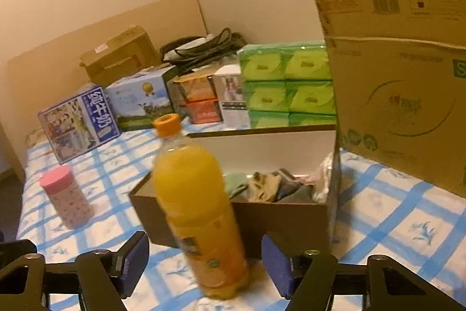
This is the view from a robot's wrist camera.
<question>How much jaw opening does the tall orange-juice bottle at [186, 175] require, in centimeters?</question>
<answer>8.0 centimeters.</answer>
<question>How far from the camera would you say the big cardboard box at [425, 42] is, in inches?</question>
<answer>14.5 inches.</answer>
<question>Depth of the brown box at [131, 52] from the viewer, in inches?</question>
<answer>66.0 inches.</answer>
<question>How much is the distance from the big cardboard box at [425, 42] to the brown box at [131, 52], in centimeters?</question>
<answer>158.5 centimeters.</answer>
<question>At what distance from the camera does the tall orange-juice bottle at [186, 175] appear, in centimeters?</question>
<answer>35.0 centimeters.</answer>
